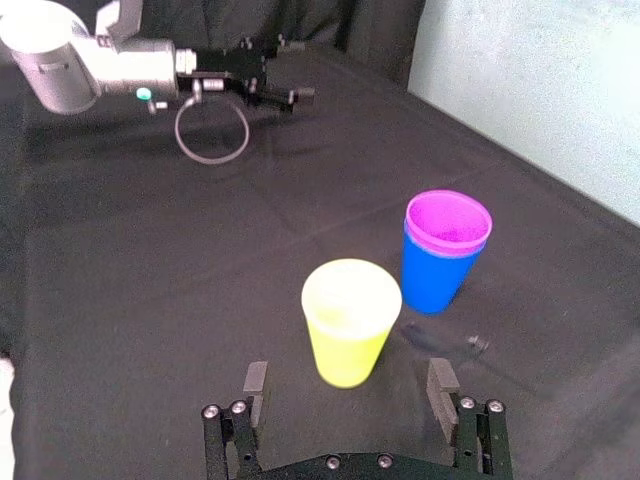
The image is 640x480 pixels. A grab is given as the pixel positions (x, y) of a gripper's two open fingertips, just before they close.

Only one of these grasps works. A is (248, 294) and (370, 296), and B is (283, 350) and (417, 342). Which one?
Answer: B

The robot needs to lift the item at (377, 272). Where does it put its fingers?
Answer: [[289, 316], [408, 332]]

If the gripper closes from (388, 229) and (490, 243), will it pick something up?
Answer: Yes

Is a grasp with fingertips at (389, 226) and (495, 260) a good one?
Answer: Yes

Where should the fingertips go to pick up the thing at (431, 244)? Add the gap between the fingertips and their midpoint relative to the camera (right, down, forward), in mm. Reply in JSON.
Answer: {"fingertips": [[389, 229], [493, 259]], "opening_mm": 85, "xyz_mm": [94, -2, 319]}

